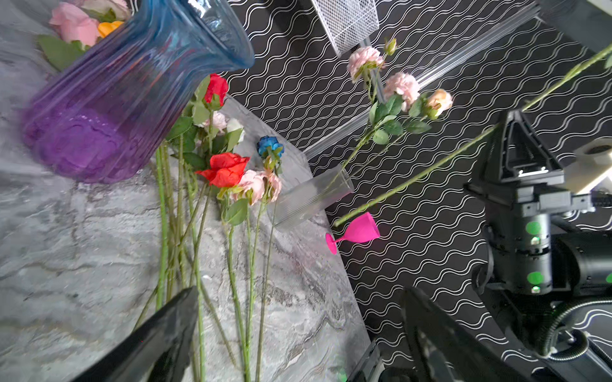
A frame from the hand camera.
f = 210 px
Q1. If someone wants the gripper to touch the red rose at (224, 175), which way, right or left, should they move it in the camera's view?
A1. Left.

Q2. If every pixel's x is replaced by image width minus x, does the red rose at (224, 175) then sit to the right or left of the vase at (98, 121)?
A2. Left.

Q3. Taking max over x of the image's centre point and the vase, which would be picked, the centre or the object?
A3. The centre.

